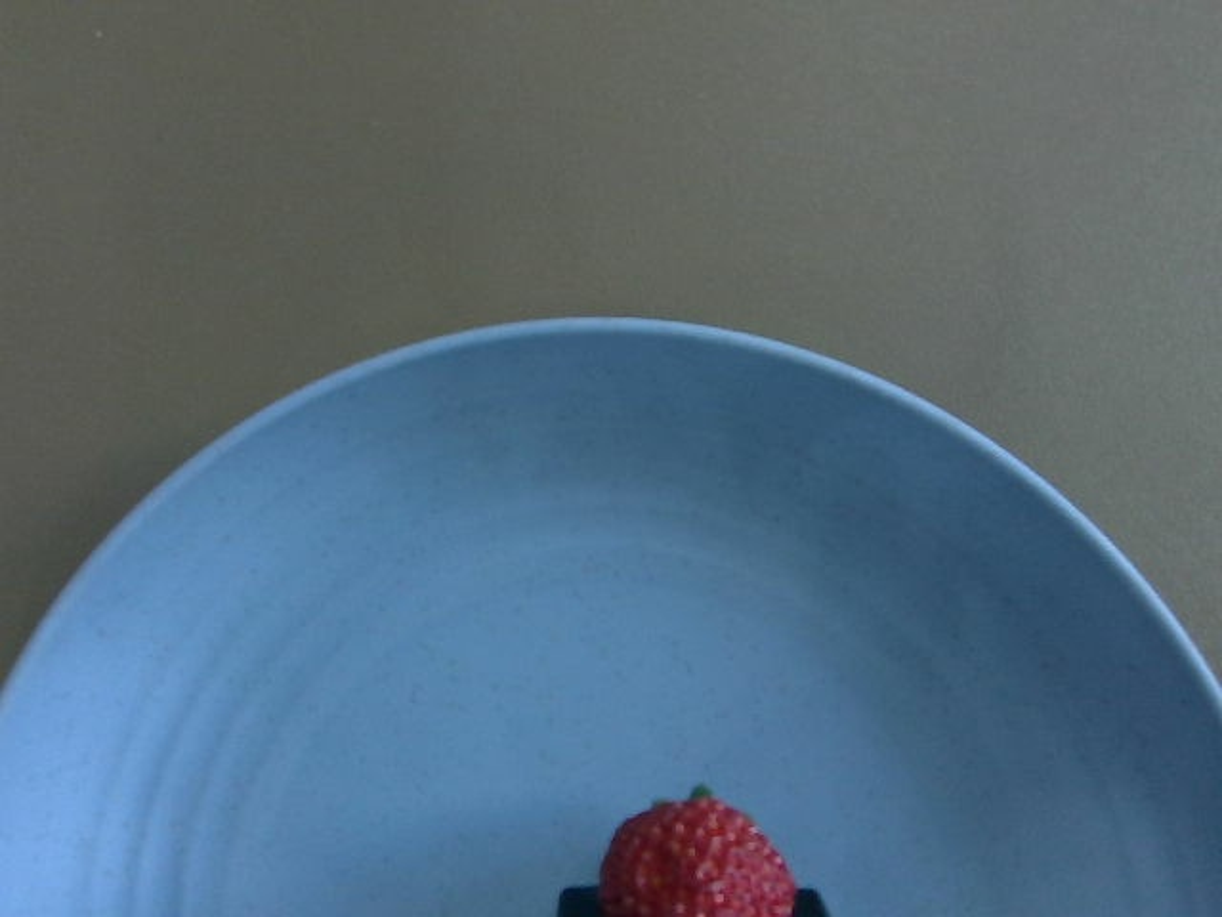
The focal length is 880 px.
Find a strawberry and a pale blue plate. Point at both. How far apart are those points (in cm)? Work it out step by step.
Strawberry: at (690, 858), depth ~ 12.5 cm
Pale blue plate: at (520, 581), depth ~ 17.2 cm
Offset across the image ~ 4.3 cm
Depth offset = 17.2 - 12.5 = 4.7 cm
Total distance = sqrt(offset across the image**2 + depth offset**2) = sqrt(4.3**2 + 4.7**2) = 6.4 cm
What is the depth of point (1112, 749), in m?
0.153
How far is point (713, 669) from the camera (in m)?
0.168
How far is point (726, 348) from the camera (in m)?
0.153
